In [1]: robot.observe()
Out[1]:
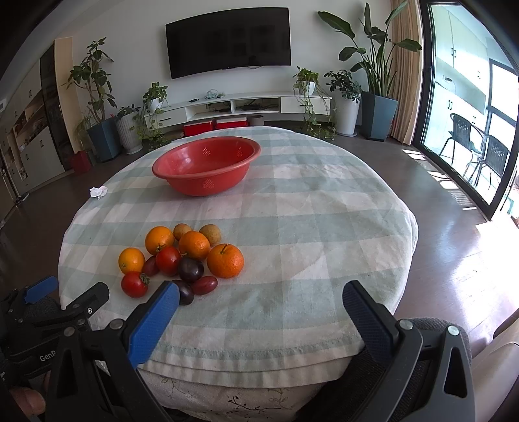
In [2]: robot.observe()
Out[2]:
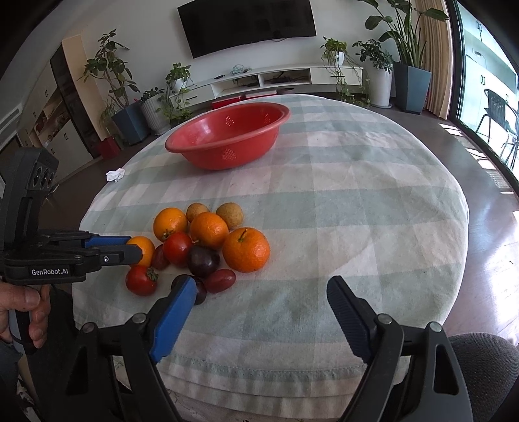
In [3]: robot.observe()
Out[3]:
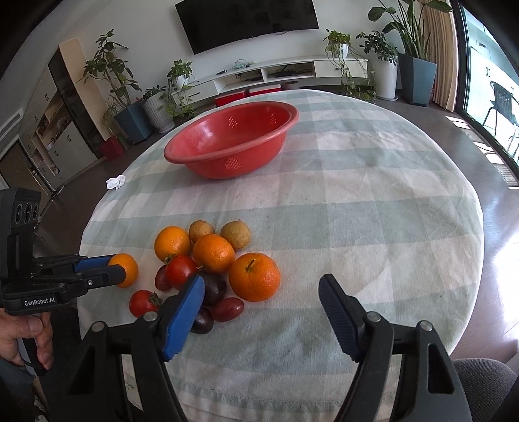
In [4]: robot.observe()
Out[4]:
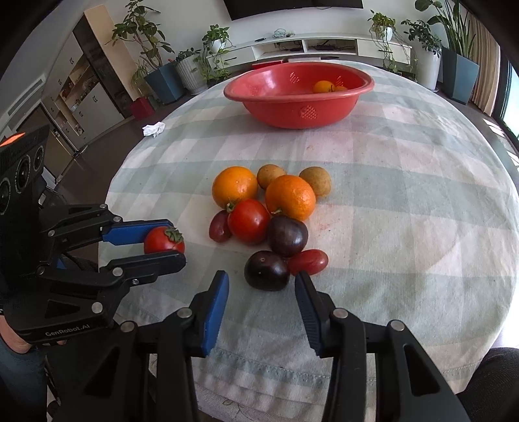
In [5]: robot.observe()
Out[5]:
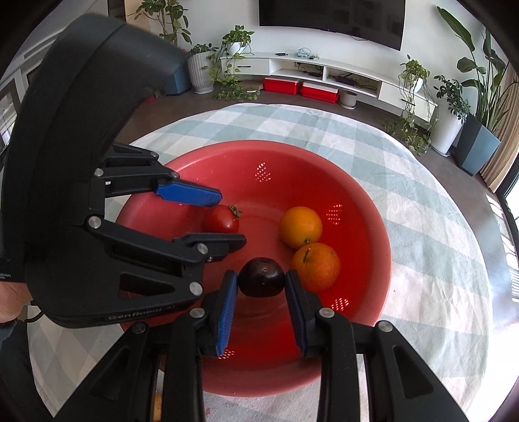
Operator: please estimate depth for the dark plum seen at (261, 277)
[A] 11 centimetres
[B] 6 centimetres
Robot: A
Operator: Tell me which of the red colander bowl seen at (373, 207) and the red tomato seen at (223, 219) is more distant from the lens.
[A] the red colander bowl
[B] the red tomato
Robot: B
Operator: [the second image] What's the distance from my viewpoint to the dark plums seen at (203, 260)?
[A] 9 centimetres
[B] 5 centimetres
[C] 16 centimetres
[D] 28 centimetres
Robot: C
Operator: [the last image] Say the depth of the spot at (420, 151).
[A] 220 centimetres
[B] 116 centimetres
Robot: B
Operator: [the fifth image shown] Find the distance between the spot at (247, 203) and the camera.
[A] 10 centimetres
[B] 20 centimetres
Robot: B
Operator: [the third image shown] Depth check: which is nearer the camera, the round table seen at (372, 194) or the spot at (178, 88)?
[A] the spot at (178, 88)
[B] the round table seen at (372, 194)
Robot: B
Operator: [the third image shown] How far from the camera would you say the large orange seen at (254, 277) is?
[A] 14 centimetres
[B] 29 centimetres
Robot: A
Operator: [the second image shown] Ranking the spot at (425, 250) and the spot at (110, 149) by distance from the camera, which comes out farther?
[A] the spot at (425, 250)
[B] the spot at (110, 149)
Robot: B
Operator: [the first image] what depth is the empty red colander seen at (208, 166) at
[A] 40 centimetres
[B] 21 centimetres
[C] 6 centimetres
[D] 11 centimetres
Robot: A
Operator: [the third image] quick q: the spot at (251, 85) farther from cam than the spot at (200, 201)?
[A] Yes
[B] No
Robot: A
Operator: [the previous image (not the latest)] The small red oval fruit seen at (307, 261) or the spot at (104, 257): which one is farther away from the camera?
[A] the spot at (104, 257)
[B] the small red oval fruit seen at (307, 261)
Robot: A
